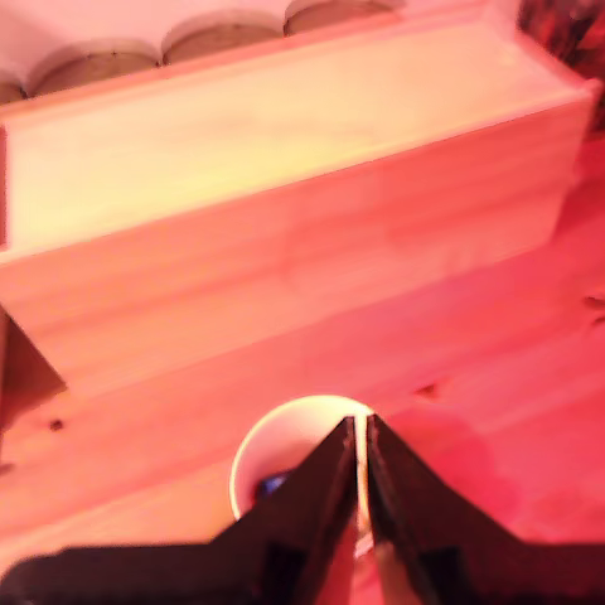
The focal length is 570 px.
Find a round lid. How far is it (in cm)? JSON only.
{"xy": [224, 37], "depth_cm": 51.3}
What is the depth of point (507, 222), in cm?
42.9
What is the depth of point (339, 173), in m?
0.33
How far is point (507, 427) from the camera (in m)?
0.36
